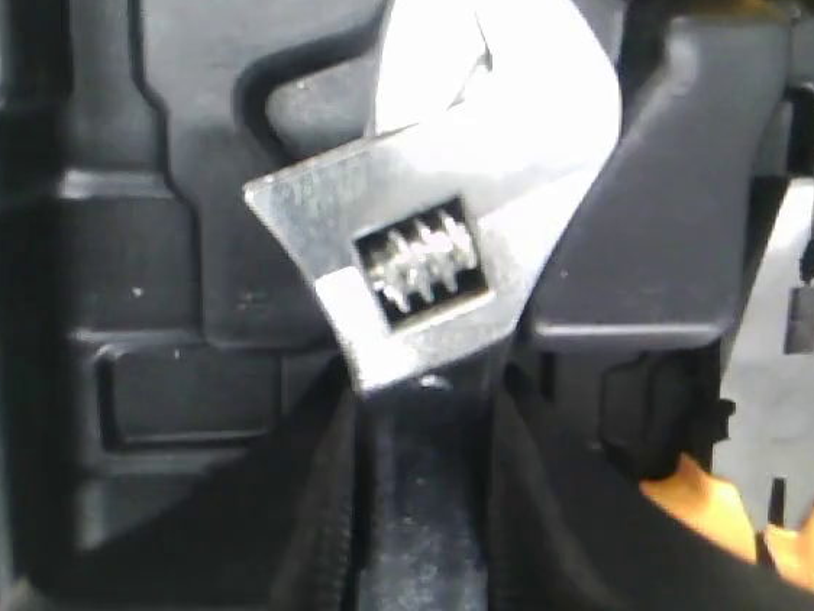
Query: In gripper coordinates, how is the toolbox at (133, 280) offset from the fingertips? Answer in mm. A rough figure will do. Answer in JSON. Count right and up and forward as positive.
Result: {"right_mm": -47, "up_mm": 25, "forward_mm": 8}
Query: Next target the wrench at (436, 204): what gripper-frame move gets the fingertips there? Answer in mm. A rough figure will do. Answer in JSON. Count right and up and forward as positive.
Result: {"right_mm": 2, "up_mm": 44, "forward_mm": -10}
